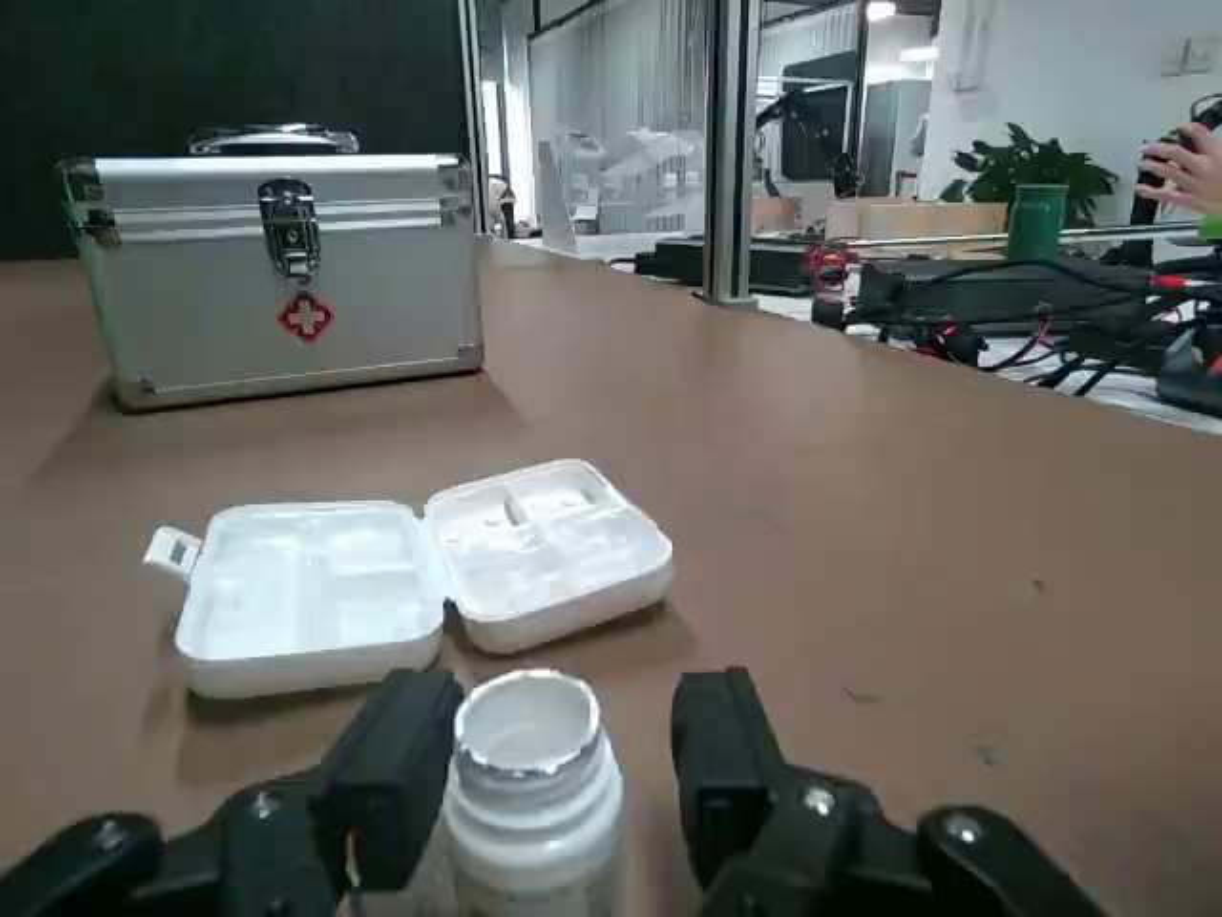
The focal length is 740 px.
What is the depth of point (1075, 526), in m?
0.313
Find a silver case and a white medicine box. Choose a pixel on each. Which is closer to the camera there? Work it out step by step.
Silver case: pixel (188, 285), depth ≈ 47.2 cm
White medicine box: pixel (308, 593), depth ≈ 24.6 cm
Comparison: 24.6 < 47.2
Closer: white medicine box
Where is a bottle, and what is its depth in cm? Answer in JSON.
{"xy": [531, 807], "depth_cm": 12.0}
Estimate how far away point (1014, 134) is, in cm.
356.1
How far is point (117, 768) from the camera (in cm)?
19.4
